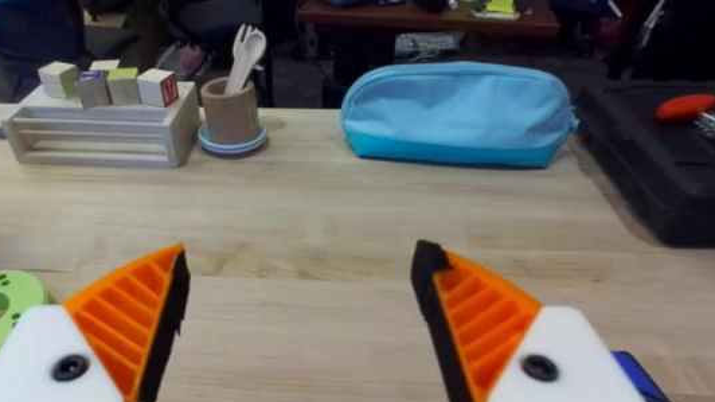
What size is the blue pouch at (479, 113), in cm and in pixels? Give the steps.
True size ≈ 24.2 cm
Edges: (340, 109), (575, 117)
Apparent size = sqrt((575 - 340)^2 + (117 - 109)^2) = 235 px
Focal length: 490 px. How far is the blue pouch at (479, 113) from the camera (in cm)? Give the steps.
Distance = focal length * true size / apparent size = 490 * 24.2 / 235 = 50.5 cm
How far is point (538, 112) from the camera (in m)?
0.489
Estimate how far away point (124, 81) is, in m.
0.522
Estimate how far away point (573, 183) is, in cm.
49.9
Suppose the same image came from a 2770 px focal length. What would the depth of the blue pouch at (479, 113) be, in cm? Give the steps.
Distance = focal length * true size / apparent size = 2770 * 24.2 / 235 = 285.3 cm
